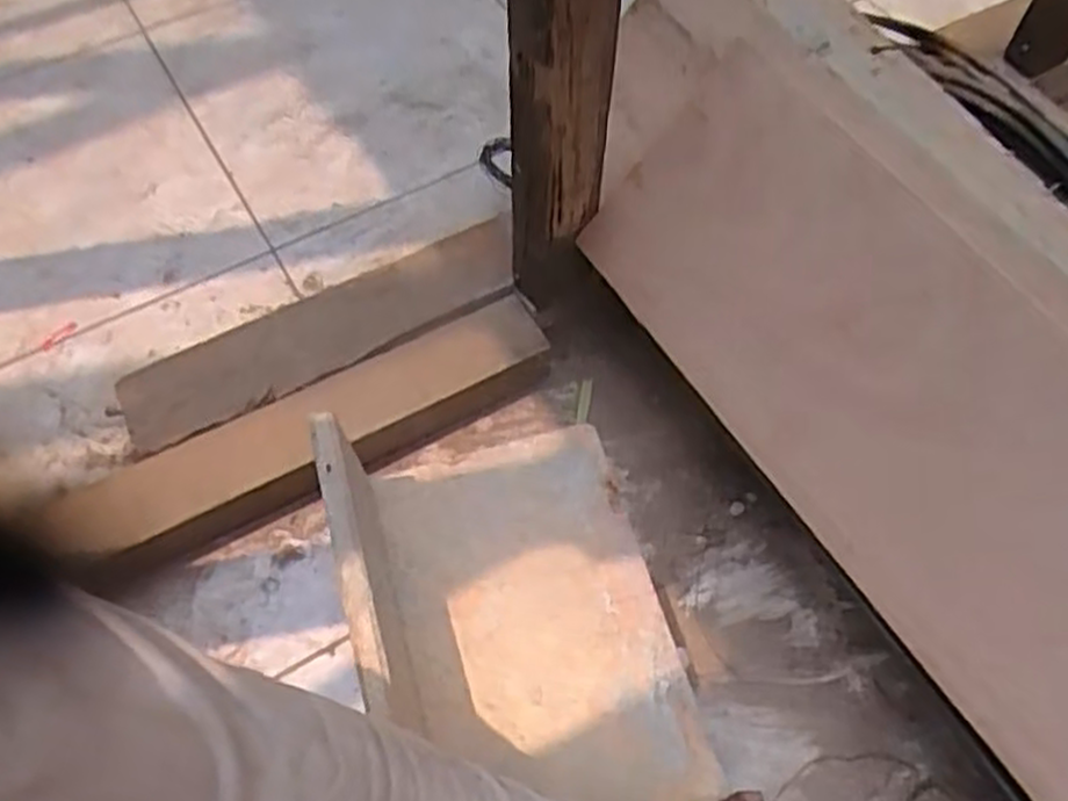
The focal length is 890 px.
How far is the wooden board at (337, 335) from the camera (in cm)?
81.7
